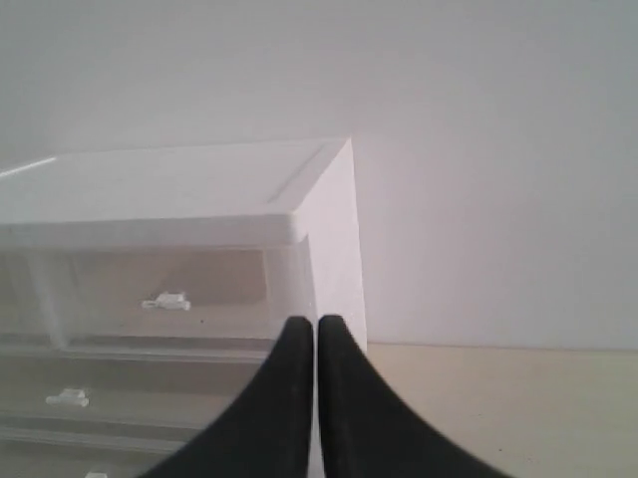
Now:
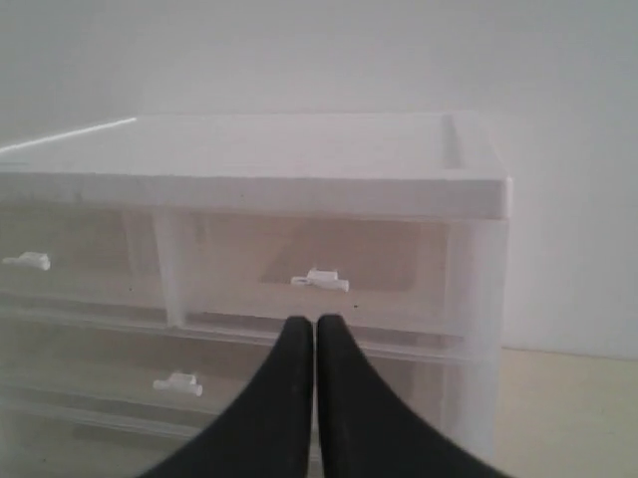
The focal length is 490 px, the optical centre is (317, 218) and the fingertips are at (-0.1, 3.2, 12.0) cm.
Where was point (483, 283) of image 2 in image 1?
[298, 295]
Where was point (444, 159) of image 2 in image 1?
[272, 193]
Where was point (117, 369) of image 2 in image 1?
[15, 389]
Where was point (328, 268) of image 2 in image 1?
[177, 291]
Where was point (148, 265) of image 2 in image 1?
[28, 298]
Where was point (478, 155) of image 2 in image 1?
[296, 188]
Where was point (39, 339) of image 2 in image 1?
out of view
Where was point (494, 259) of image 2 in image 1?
[303, 275]
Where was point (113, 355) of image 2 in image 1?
[10, 376]
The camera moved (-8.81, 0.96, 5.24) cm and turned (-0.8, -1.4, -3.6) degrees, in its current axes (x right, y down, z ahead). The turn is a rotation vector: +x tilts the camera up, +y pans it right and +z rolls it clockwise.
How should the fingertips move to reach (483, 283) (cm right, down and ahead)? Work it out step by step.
Match in image 1: (298, 295)
Lens distortion: small
Corrected for the turn = (298, 295) rotated by (0.8, 1.4, 3.6) degrees = (305, 287)
Parallax in x = 305 - 483 = -178 px
Pixels from centre = 305 - 317 = -12 px
Depth = (focal length * move right - pixels from centre * move ahead) / parallax = (490 * (-8.81) - (-12) * 5.24) / (-178) = (-4316.9 - (-62.88)) / (-178) = -4254.02 / (-178) = 23.9 cm
Right of the camera = (x - centre x) * depth / focal length = (483 - 317) * 23.9 / 490 = 8.1 cm
Down from the camera = (y - centre y) * depth / focal length = (283 - 218) * 23.9 / 490 = 3.2 cm
Offset = (right, down, depth) - fingertips = (8.1, 3.2, 23.9) - (-0.1, 3.2, 12.0) = (8.2, 0.0, 11.9) cm
Between the fingers? no
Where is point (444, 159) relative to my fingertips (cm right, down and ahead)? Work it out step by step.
Match in image 1: (272, 193)
Lens distortion: small
Corrected for the turn = (272, 193) rotated by (0.8, 1.4, 3.6) degrees = (286, 184)
Parallax in x = 286 - 444 = -158 px
Pixels from centre = 286 - 317 = -31 px
Depth = (focal length * move right - pixels from centre * move ahead) / parallax = (490 * (-8.81) - (-31) * 5.24) / (-158) = (-4316.9 - (-162.44)) / (-158) = -4154.46 / (-158) = 26.3 cm
Right of the camera = (x - centre x) * depth / focal length = (444 - 317) * 26.3 / 490 = 6.8 cm
Down from the camera = (y - centre y) * depth / focal length = (159 - 218) * 26.3 / 490 = -3.2 cm
Offset = (right, down, depth) - fingertips = (6.8, -3.2, 26.3) - (-0.1, 3.2, 12.0) = (6.9, -6.4, 14.3) cm
Between the fingers? no
